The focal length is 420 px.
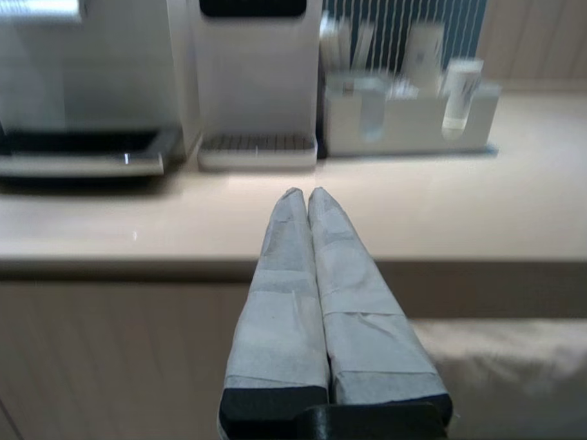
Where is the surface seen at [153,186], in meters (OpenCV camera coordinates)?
(-0.207, -0.049, 0.606)

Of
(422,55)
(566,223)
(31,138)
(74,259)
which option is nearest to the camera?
(74,259)

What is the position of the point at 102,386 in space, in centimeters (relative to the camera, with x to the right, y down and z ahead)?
(-26.5, 22.9, 56.0)

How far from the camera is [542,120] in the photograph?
899mm

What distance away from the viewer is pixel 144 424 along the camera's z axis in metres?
0.609

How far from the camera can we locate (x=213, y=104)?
0.679m

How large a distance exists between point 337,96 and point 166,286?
15.14 inches

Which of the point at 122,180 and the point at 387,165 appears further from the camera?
the point at 387,165

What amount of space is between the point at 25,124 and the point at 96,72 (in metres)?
0.152

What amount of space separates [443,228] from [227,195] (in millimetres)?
284

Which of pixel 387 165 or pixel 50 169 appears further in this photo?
pixel 387 165

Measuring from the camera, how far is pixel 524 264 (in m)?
0.476

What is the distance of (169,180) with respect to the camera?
623 millimetres

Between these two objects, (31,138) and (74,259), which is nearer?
(74,259)

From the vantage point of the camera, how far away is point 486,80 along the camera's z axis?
1.066 metres

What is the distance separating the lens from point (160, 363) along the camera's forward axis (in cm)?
54.0

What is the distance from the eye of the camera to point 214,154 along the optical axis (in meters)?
0.638

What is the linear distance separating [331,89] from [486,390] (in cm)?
58.5

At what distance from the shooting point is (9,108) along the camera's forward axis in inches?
24.51

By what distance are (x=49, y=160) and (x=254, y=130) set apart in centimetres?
31.9

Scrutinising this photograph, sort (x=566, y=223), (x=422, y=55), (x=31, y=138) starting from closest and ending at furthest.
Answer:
1. (x=566, y=223)
2. (x=31, y=138)
3. (x=422, y=55)

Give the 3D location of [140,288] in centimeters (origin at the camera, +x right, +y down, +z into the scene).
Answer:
(-17.7, 7.9, 47.3)

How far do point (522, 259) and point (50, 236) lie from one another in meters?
0.543
